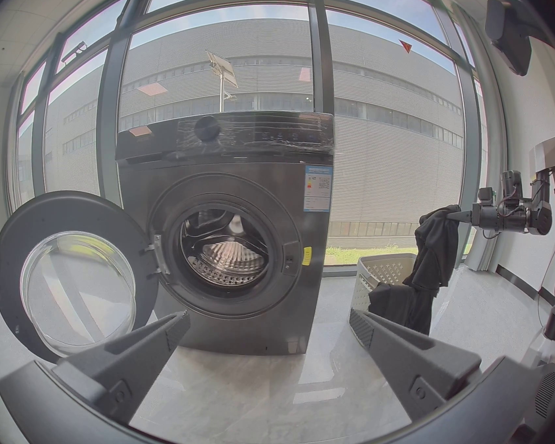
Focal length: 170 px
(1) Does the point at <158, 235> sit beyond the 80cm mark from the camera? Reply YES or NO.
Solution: NO
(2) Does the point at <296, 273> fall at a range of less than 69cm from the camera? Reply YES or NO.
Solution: YES
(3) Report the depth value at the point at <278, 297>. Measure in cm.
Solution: 48.3
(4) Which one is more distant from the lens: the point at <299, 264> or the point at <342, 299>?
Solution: point at <342, 299>
